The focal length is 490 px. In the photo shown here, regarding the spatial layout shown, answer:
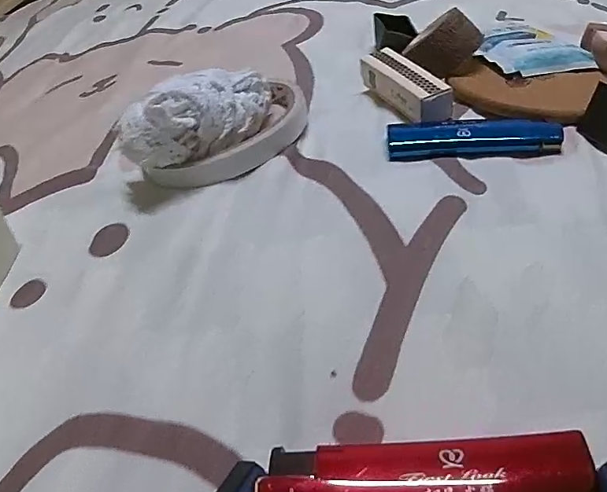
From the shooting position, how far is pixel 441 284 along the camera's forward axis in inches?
6.00

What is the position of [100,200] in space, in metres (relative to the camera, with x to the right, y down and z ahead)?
(-0.104, -0.027, 0.230)

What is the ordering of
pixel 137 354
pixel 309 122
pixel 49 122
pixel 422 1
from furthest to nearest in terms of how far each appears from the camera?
pixel 422 1
pixel 49 122
pixel 309 122
pixel 137 354

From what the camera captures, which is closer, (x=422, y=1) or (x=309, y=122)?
(x=309, y=122)

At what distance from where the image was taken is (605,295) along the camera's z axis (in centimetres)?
13.7

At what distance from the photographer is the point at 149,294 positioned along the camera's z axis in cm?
17.4

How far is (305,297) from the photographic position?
0.159 m

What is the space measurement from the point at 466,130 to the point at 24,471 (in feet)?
0.713

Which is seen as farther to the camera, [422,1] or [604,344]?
[422,1]

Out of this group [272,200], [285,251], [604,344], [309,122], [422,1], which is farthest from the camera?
[422,1]

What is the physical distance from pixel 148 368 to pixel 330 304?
63mm

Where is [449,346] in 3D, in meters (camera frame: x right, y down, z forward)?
(0.043, 0.030, 0.135)

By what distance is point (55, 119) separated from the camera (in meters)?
0.317

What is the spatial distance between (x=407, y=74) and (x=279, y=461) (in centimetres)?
19.2

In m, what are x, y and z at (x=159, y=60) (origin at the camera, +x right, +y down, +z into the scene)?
(-0.121, -0.150, 0.357)

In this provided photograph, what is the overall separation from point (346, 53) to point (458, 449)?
0.274m

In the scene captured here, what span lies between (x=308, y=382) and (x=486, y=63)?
0.213m

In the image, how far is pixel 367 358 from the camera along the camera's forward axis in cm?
13.8

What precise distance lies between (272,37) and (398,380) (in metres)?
0.302

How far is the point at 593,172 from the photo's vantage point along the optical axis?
18.3 cm

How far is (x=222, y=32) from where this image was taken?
376mm

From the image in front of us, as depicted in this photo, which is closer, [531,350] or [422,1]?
[531,350]

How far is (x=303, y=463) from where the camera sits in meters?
0.103
